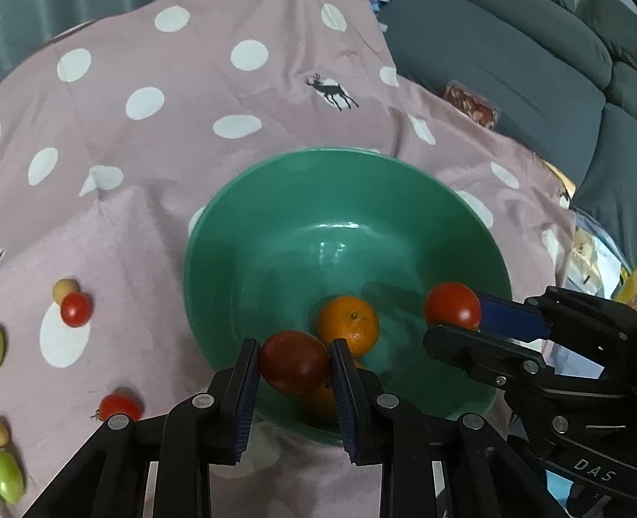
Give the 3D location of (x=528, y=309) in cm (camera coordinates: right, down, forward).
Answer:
(10.5, 2.3, 11.3)

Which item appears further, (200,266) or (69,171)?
(69,171)

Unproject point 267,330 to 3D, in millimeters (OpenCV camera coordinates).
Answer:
(-37, 52, 202)

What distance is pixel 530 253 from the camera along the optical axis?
0.318 meters

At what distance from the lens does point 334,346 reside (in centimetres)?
11.3

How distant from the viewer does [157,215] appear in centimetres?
22.8

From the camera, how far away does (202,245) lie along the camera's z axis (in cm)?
16.3

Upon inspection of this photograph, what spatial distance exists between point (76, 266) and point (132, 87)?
1.135 ft

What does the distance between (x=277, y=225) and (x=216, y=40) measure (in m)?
0.430

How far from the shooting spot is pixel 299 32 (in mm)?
412

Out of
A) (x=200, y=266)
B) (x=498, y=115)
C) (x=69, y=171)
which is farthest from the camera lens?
(x=498, y=115)

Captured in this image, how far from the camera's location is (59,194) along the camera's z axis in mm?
259

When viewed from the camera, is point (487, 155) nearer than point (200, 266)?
No

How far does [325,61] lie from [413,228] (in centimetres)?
40.6

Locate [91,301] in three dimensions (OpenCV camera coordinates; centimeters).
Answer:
(-20.2, 3.6, 19.7)

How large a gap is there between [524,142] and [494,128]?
0.250 ft

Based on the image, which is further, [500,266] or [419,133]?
[419,133]

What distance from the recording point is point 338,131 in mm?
394

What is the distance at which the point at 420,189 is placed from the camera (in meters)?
0.222

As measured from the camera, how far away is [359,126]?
418 millimetres

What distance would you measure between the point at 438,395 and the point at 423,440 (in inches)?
4.58

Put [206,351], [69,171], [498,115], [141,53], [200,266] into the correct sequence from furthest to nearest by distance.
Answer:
[498,115] → [141,53] → [69,171] → [200,266] → [206,351]

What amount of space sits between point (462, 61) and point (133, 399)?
78.9 cm
